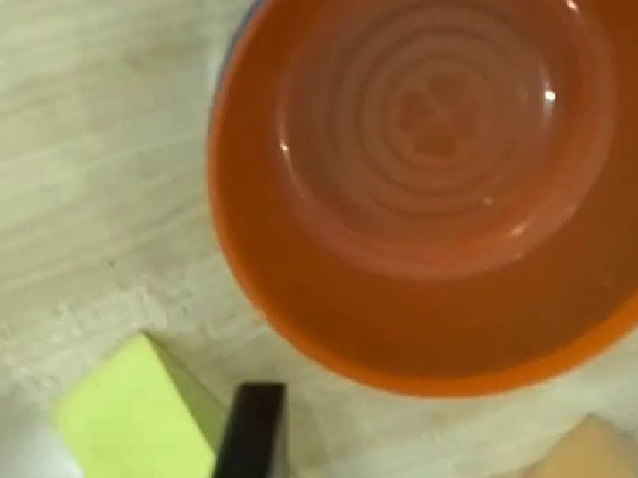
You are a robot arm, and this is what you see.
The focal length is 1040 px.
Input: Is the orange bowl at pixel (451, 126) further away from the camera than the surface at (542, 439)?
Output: no
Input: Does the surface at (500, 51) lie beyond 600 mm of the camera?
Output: no
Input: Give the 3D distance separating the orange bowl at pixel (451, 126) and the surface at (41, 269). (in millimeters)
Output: 118 mm
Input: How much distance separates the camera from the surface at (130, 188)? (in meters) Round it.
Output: 0.28 m
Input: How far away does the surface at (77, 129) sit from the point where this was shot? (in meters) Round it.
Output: 0.27 m
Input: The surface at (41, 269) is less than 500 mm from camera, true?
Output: yes
